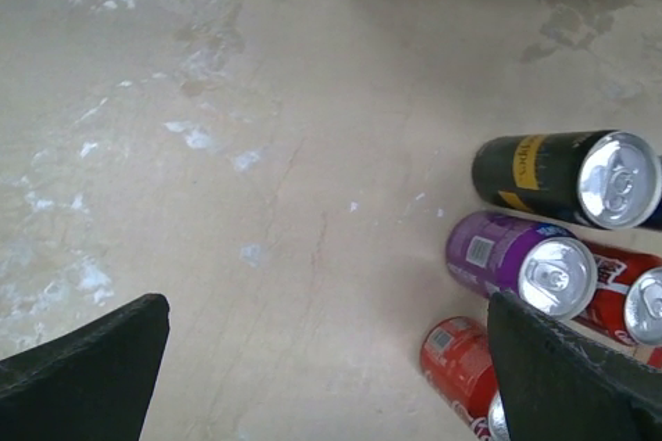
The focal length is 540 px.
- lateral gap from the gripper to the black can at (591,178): 13.9 centimetres to the right
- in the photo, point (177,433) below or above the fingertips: below
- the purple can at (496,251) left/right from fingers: 10.0 centimetres to the right
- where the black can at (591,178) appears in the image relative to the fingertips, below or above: above
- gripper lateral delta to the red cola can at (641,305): 19.5 centimetres to the right
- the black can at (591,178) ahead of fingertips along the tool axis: 13.2 centimetres
